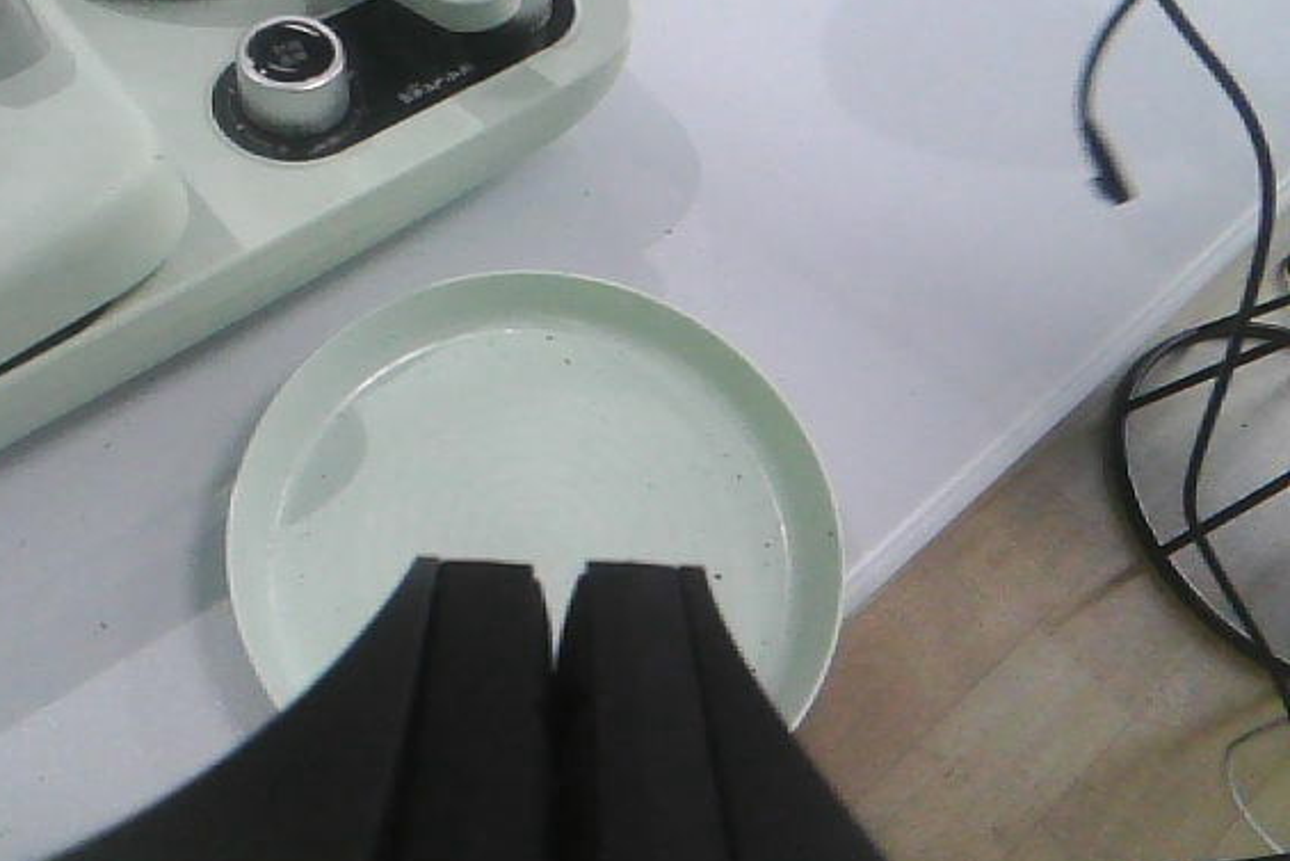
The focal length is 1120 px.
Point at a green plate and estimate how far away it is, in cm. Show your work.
Pixel: (546, 421)
Opposite edges: (236, 483), (831, 504)
Size in the image = sqrt((831 - 236)^2 + (504 - 483)^2) = 595 px
Physical size: about 18.4 cm
Distance = focal length * physical size / size in the image = 1120 * 18.4 / 595 = 34.6 cm
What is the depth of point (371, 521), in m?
0.349
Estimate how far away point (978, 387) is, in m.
0.412
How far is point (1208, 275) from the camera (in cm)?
45.8
